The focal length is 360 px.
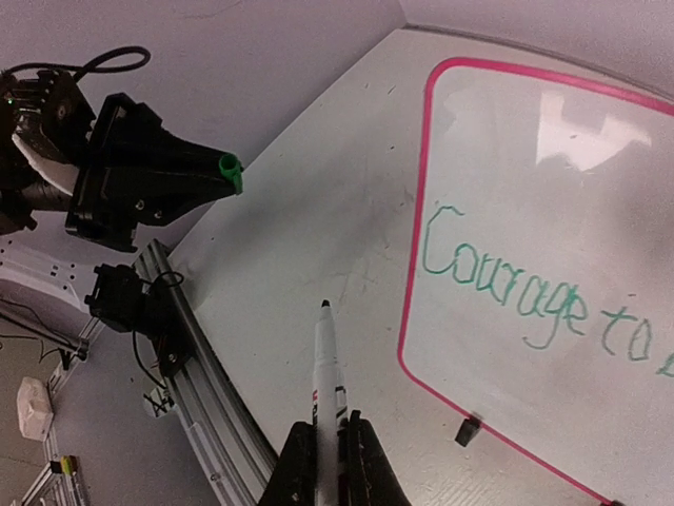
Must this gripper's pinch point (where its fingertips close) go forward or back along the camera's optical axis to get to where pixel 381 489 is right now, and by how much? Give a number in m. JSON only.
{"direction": "back", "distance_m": 0.033}

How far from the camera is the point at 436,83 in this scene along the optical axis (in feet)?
0.68

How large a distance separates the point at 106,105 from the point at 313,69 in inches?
22.52

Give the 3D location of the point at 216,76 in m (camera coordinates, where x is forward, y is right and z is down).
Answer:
(0.575, -0.202, -0.317)

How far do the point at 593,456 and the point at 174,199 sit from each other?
35.4 centimetres

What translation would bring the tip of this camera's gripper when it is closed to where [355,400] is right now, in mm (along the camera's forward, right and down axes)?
(283, 26, 108)

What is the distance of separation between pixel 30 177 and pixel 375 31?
0.75 m

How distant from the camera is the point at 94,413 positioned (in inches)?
22.45

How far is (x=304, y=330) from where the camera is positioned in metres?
0.45

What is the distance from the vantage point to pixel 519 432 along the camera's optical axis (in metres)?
0.25

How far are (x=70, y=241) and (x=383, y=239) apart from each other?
0.56m

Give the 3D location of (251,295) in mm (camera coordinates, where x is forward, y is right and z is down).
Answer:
(524, -115, 60)

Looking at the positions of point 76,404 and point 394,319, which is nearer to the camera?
point 394,319

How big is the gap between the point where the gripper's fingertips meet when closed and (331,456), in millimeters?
15

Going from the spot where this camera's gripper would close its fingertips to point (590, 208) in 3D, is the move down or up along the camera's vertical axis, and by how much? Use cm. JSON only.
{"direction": "up", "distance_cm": 7.6}

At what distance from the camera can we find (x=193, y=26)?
0.50 meters

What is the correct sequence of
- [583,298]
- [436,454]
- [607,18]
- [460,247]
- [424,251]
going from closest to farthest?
[583,298], [460,247], [424,251], [436,454], [607,18]

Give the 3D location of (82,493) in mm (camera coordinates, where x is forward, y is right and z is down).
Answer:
(486, -480, 465)

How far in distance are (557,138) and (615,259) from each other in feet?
0.24

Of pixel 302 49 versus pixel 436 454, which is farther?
pixel 302 49

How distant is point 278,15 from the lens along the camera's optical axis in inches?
22.60

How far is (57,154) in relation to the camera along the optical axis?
0.479ft

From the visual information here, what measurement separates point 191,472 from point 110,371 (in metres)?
0.31

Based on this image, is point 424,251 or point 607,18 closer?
point 424,251

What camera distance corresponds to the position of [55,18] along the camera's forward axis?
353mm

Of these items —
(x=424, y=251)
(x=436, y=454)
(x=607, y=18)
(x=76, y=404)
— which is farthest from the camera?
(x=76, y=404)

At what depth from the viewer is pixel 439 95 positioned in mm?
209
